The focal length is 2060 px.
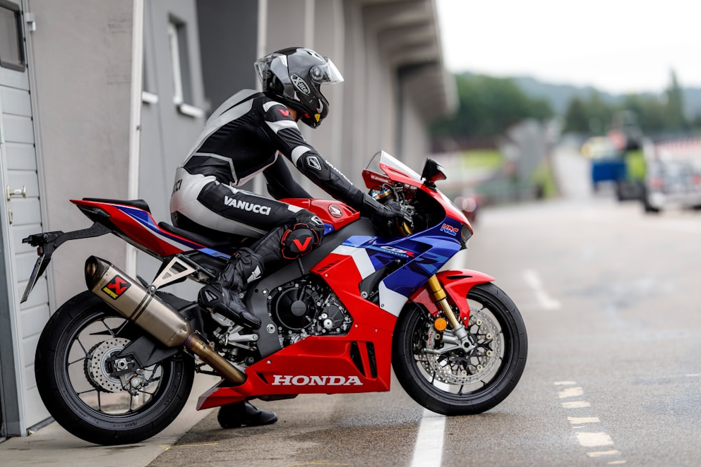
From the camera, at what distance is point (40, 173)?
47.0 ft

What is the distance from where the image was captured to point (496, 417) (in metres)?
12.1

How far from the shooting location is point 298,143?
1147 cm

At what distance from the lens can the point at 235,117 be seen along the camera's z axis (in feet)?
38.5

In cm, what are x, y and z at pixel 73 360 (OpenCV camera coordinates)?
(-152, 70, 1130)

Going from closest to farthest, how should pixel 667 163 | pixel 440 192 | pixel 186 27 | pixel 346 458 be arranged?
pixel 346 458
pixel 440 192
pixel 186 27
pixel 667 163

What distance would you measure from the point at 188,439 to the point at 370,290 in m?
1.36

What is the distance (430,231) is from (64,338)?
2.31 metres

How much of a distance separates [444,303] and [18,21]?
13.0 ft

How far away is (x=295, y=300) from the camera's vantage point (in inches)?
458

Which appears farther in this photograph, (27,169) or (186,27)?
(186,27)

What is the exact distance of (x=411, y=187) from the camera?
1212cm

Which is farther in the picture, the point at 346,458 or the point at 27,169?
the point at 27,169

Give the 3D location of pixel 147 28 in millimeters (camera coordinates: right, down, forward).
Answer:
(-2079, -2105, 21156)

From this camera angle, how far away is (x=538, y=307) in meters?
24.7

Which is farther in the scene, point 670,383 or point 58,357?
point 670,383

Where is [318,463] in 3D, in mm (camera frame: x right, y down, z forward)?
(-160, 1132, 10156)

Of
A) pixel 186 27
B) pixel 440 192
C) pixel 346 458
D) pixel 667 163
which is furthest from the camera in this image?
pixel 667 163

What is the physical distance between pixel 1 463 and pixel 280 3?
67.6 feet

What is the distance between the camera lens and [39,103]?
47.3ft

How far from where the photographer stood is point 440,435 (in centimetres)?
1115

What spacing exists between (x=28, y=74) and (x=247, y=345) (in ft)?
11.8

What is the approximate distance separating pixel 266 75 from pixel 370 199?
39.4 inches
